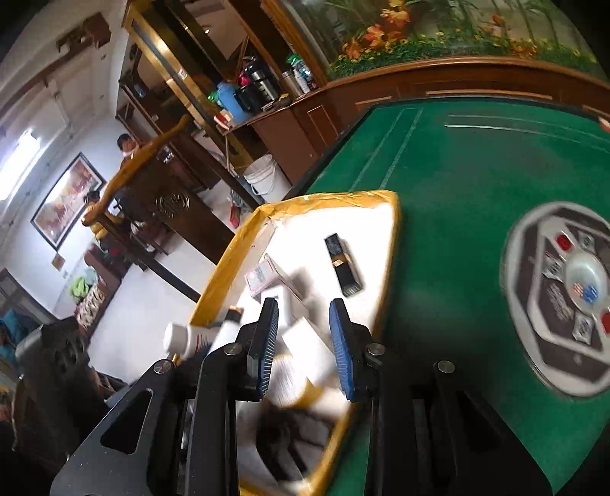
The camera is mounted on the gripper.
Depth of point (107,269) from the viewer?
120.8 inches
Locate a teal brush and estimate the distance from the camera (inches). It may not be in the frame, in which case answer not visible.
not visible
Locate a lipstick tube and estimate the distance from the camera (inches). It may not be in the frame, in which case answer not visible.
(343,267), 8.3 inches
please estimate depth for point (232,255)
10.8 inches
